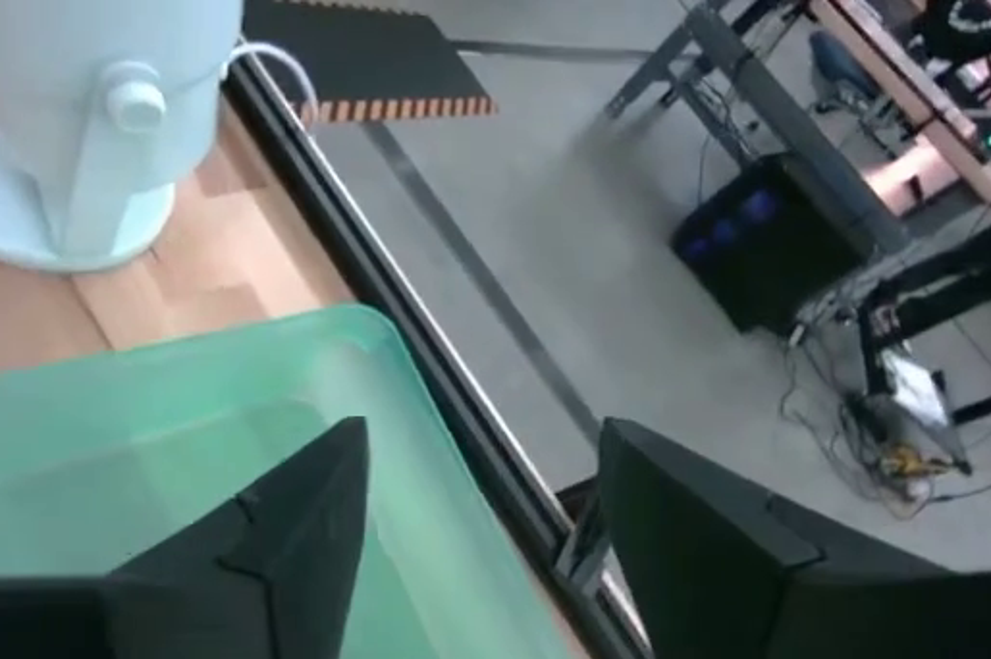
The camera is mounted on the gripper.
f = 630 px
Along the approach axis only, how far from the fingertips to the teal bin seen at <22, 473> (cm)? 9.7 cm
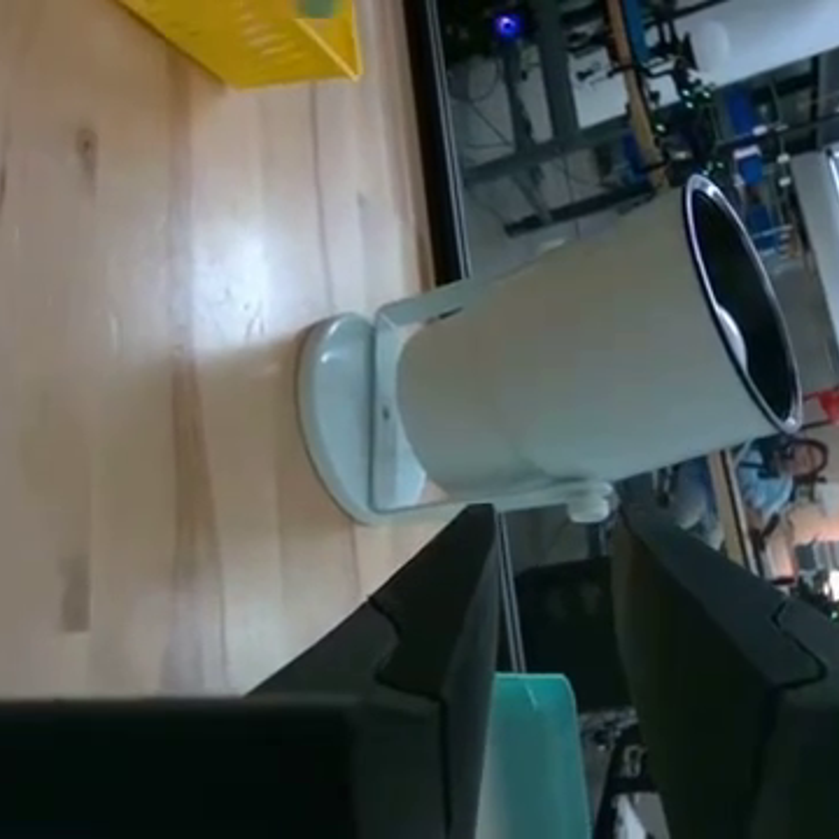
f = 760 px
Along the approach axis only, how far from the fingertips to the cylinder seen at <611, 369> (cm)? 17.2 cm
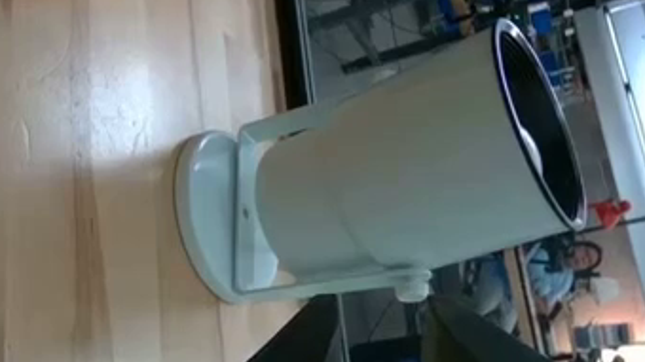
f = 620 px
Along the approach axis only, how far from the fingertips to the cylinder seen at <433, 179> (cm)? 17.1 cm
